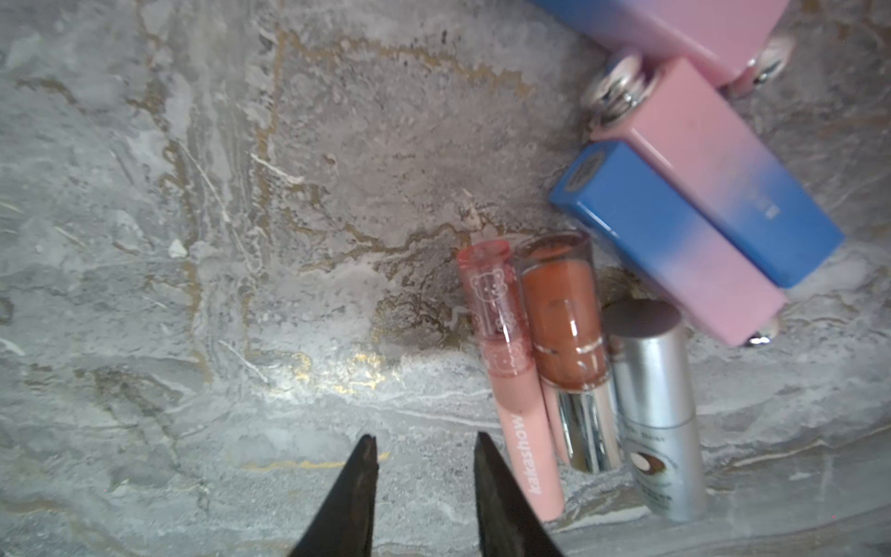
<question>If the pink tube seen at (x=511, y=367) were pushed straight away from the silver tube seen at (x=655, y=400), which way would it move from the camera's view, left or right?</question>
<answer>Left.</answer>
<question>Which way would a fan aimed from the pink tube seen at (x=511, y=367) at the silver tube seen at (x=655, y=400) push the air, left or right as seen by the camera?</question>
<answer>Right.</answer>
